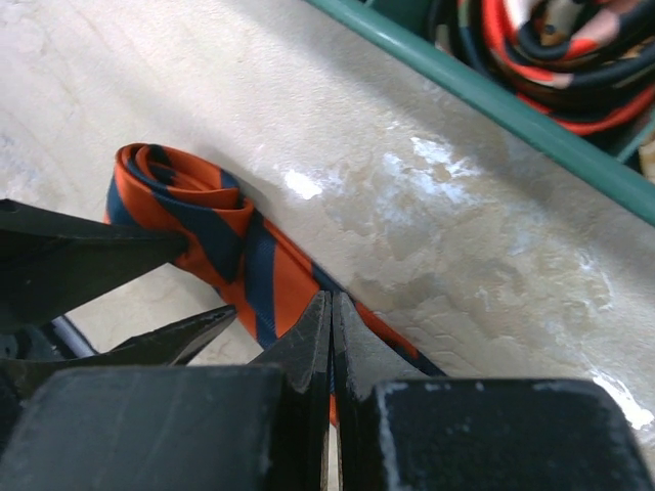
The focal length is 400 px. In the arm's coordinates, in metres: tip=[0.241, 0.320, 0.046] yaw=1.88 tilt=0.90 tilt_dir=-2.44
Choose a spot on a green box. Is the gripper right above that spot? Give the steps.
Green box: pixel (392, 25)
Going straight down, the gripper lands at: (366, 286)
Offset right in the picture ~ 0.041 m
Offset up in the picture ~ 0.067 m
Picture right, in the arm's axes = (cos(yaw), sin(yaw)) = (cos(1.88), sin(1.88)) = (-0.304, 0.953)
Picture up, in the arm's axes = (-sin(yaw), cos(yaw)) = (-0.953, -0.304)
Move = offset right * picture right + offset up * picture up = 0.041 * (-0.304, 0.953) + 0.067 * (-0.953, -0.304) = (-0.076, 0.019) m
Target = tip + move = (0.241, 0.320) + (-0.076, 0.019) = (0.165, 0.339) m
Length of the move = sqrt((-0.076)**2 + 0.019**2) = 0.078 m
Lined up (within 0.02 m)? 0.078 >= 0.02, so no
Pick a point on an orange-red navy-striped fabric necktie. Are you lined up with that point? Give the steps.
Orange-red navy-striped fabric necktie: pixel (165, 188)
Going straight down, the gripper lands at: (366, 286)
Offset right in the picture ~ -0.075 m
Offset up in the picture ~ 0.043 m
Picture right, in the arm's axes = (cos(yaw), sin(yaw)) = (cos(1.88), sin(1.88)) = (-0.304, 0.953)
Picture up, in the arm's axes = (-sin(yaw), cos(yaw)) = (-0.953, -0.304)
Move = offset right * picture right + offset up * picture up = -0.075 * (-0.304, 0.953) + 0.043 * (-0.953, -0.304) = (-0.018, -0.085) m
Target = tip + move = (0.241, 0.320) + (-0.018, -0.085) = (0.223, 0.235) m
Length of the move = sqrt((-0.018)**2 + (-0.085)**2) = 0.087 m
Lined up (within 0.02 m)? 0.087 >= 0.02, so no
